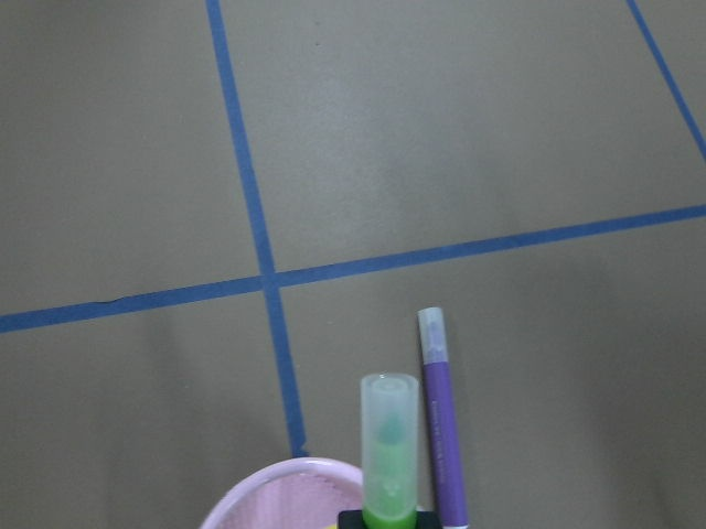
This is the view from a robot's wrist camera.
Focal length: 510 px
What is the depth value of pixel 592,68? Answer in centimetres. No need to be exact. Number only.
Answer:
46
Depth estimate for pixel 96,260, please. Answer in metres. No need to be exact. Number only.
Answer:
0.31
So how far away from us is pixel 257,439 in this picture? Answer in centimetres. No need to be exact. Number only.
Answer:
30
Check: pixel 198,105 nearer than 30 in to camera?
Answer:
Yes
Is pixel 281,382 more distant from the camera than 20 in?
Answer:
No
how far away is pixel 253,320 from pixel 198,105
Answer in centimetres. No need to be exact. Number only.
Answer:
16
